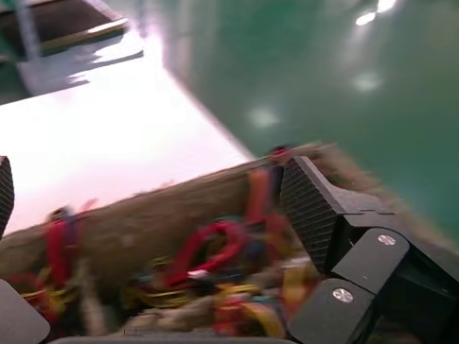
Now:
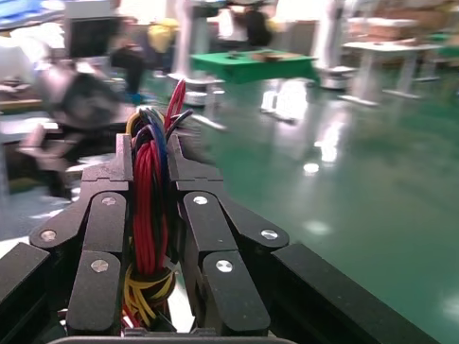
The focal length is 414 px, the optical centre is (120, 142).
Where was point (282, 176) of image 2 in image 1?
[332, 26]
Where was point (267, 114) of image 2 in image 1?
out of view
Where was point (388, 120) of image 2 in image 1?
out of view
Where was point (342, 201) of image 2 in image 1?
[398, 49]
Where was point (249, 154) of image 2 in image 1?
[296, 4]
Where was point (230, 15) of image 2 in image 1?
out of view
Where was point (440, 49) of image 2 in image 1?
out of view
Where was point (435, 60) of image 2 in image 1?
out of view
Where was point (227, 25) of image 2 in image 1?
out of view
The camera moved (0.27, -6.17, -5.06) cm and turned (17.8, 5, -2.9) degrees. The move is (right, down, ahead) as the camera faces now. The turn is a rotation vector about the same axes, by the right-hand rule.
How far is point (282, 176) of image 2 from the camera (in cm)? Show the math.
Same point in image 1: (332, 26)
Lens distortion: small
Without the rotation = (332, 26) rotated by (-17.8, -5, 2.9) degrees = (284, 169)
Parallax in y = 169 - 176 = -7 px, too small to triangulate
Depth ≈ 278.9 cm
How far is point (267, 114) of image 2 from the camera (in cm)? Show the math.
Same point in image 1: out of view, so can't triangulate
Depth ≈ 398.4 cm
